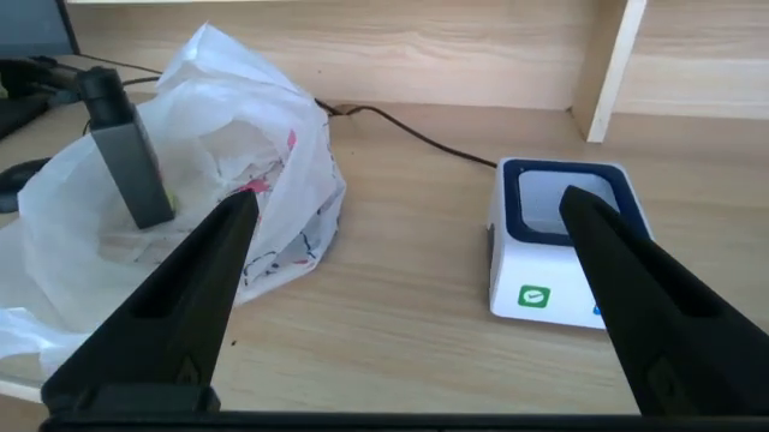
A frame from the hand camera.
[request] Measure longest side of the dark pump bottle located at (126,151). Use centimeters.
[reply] 12.9 centimeters or so.
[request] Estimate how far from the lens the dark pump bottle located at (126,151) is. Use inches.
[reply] Depth: 12.1 inches.
